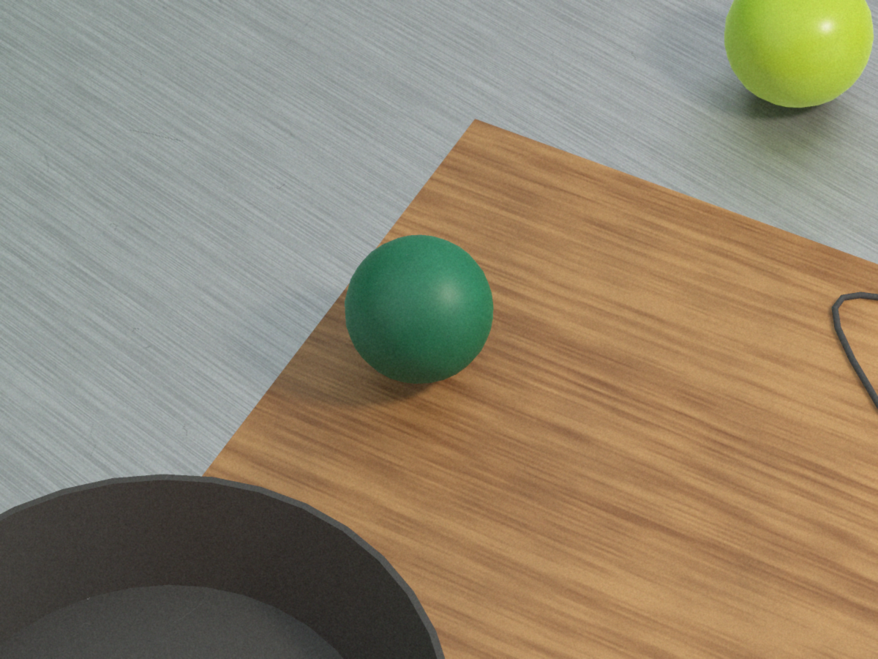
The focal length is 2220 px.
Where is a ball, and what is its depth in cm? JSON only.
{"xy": [418, 309], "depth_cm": 96.1}
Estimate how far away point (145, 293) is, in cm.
104.9
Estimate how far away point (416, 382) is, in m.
0.988
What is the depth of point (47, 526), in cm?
91.5
